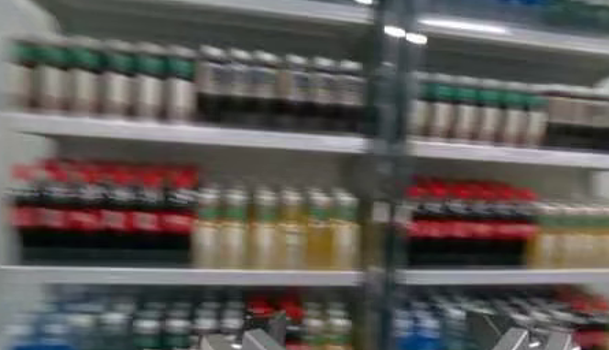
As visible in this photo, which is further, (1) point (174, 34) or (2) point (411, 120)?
(1) point (174, 34)

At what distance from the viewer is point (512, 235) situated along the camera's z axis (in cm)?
126.6

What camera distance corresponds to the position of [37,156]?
1.44m

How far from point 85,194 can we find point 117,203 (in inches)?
2.87

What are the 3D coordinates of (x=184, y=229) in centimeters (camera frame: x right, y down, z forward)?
(-30.2, 13.9, 117.8)

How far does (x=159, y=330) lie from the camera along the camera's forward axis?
1.19 metres

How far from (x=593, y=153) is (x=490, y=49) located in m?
0.45

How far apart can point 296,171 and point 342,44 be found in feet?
1.38

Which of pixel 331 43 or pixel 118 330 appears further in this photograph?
pixel 331 43

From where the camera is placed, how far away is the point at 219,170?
1458 millimetres

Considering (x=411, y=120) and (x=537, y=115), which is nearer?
(x=411, y=120)

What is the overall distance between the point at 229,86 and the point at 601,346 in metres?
1.36

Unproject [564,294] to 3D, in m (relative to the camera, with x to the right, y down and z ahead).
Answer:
(0.867, 0.396, 1.393)

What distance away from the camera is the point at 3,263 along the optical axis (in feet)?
3.77

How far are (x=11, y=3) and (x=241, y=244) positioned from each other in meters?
0.84

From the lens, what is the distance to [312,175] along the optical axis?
1481 millimetres

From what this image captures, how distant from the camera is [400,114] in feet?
3.66

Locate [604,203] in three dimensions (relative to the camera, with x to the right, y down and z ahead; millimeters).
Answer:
(1020, 92, 1430)

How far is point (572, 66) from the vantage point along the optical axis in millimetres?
1497

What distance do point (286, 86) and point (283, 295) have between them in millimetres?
595

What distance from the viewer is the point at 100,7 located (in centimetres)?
132.2
